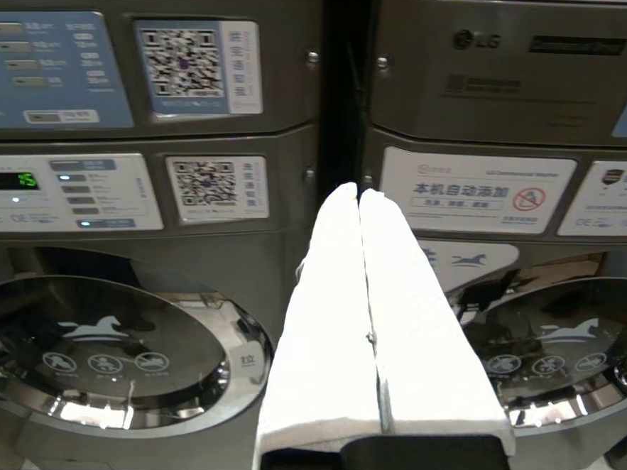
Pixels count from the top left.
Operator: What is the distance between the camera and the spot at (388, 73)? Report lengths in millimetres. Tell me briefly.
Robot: The spot at (388, 73) sits 427 mm from the camera.
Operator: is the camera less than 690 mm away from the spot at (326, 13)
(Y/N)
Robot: Y
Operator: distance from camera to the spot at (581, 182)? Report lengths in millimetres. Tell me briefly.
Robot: Relative to the camera, the spot at (581, 182) sits at a depth of 485 mm.
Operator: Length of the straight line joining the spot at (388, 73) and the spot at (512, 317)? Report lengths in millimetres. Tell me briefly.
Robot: distance from the spot at (388, 73) to the spot at (512, 317) is roughly 445 mm
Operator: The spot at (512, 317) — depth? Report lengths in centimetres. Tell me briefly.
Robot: The camera is separated from the spot at (512, 317) by 69.5 cm.
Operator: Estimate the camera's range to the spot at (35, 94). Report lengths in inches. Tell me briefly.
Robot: Measured from the camera, the spot at (35, 94) is 16.1 in away.
